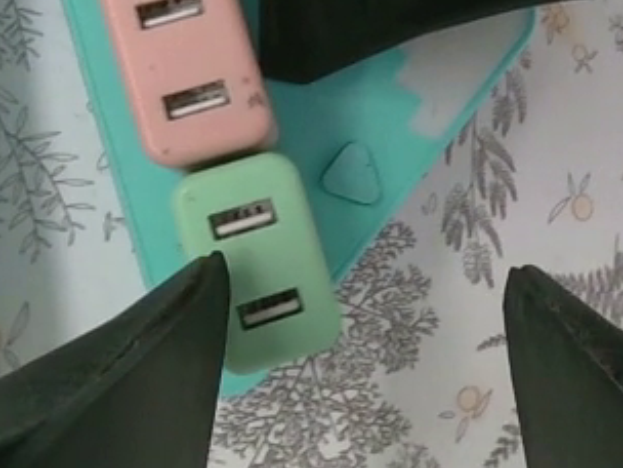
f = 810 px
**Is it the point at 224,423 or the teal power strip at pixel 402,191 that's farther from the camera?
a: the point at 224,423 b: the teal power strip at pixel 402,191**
a

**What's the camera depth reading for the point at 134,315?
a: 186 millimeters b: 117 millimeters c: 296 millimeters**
b

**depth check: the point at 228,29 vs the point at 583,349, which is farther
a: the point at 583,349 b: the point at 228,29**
b

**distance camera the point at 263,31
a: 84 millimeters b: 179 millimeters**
b

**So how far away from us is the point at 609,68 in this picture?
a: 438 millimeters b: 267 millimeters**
b

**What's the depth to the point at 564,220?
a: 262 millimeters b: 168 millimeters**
a

